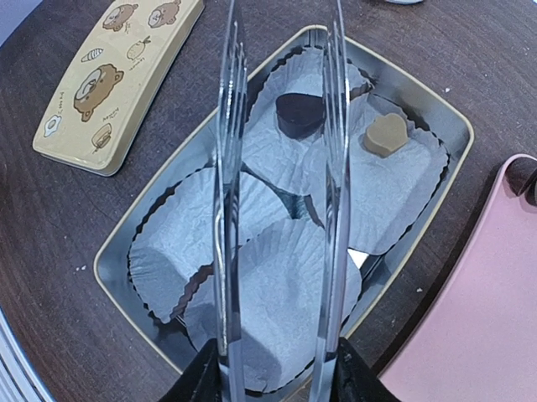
What's the approach-axis offset to the dark brown chocolate @ x=299, y=110 from the fingertips (cm)? A rough figure will do.
Approximately 11 cm.
What's the approach-axis offset to the pink tray @ x=471, y=352 from the fingertips (cm)? A rough figure will do.
Approximately 2 cm.
Tell me whether the pink tray @ x=471, y=352 is above or below the gripper axis in the wrist view, and how far. (Unit: cm) A rough figure will do.
I'd say 6 cm down.
Tell me the sideways offset of the pink tray @ x=471, y=352 relative to the end effector. (Unit: cm) A rough figure will do.
Roughly 13 cm right.
